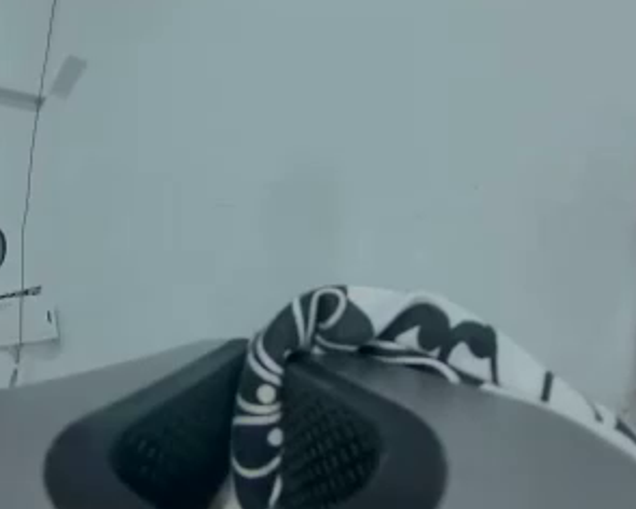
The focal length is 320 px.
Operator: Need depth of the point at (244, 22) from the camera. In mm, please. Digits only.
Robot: 855
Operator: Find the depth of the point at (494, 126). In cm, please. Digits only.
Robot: 80.7
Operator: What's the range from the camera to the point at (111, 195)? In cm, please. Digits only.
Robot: 106.2
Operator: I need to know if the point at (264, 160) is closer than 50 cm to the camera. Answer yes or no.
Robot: no
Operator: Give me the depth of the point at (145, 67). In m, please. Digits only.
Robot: 0.943
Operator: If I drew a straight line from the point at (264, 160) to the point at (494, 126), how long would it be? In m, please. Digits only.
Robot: 0.659
